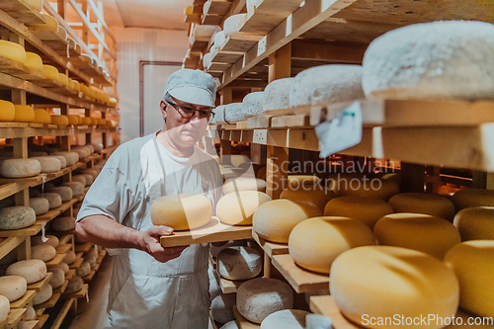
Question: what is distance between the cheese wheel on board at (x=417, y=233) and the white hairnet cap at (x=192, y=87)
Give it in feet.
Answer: 3.9 feet.

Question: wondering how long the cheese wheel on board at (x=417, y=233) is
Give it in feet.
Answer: 0.8 feet.

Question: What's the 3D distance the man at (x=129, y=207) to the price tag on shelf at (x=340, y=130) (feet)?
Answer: 4.1 feet.

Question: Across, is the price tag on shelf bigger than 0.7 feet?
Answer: Nope.

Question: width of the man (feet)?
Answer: 2.0 feet.

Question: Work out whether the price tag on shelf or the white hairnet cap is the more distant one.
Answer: The white hairnet cap.

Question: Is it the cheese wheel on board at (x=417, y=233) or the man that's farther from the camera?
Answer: The man.

